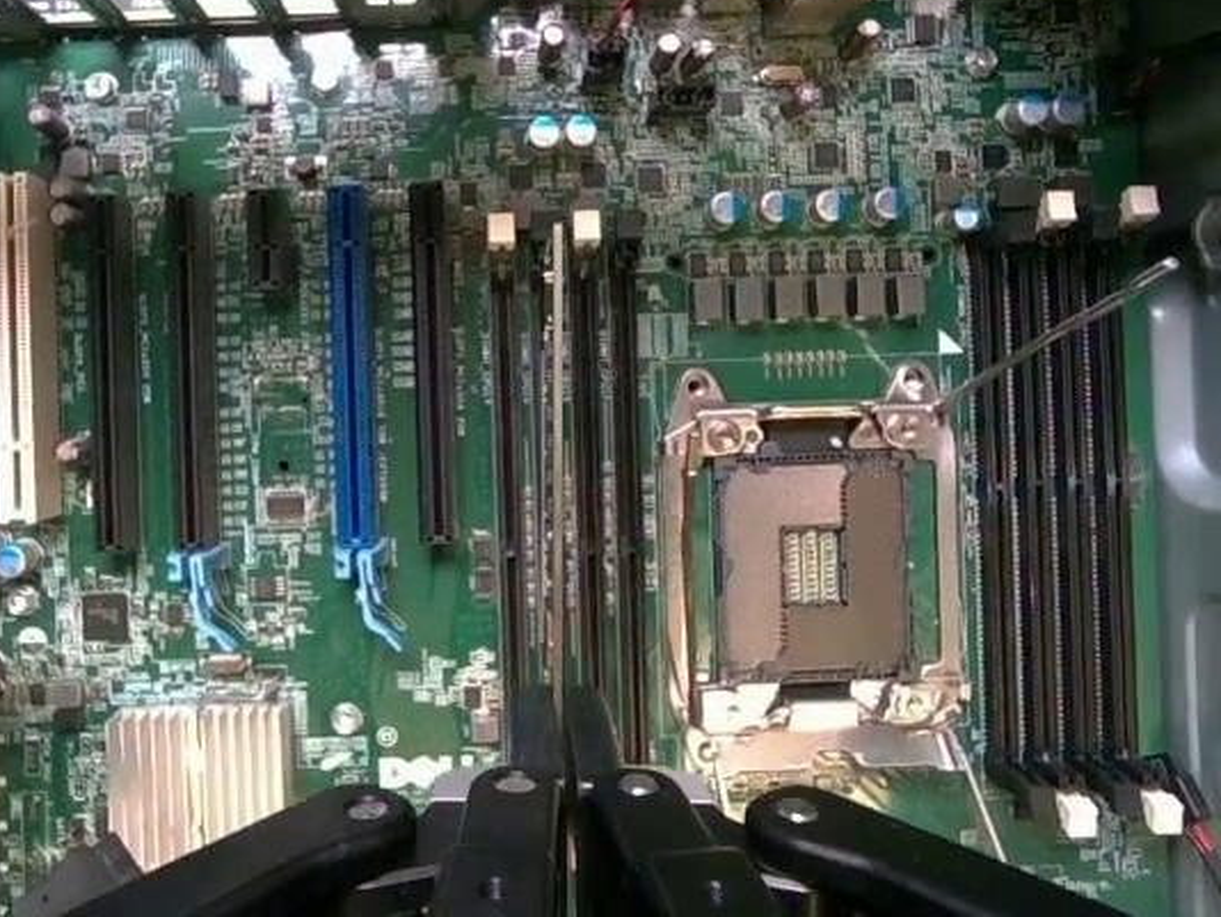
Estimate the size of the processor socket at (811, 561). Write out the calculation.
Actual span ≈ 9.0 cm
Opposite edges: (807, 406), (818, 763)
Apparent span = √((818 - 807)² + (763 - 406)²) = 357 px
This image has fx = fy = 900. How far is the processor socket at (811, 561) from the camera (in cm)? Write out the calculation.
Depth = focal length · actual span / apparent span = 900 · 9.0 / 357 = 22.7 cm
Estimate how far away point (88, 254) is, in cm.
23.0
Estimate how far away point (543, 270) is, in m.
0.229
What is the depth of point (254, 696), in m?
0.231
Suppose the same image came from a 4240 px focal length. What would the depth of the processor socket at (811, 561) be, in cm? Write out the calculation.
Depth = focal length · actual span / apparent span = 4240 · 9.0 / 357 = 106.9 cm
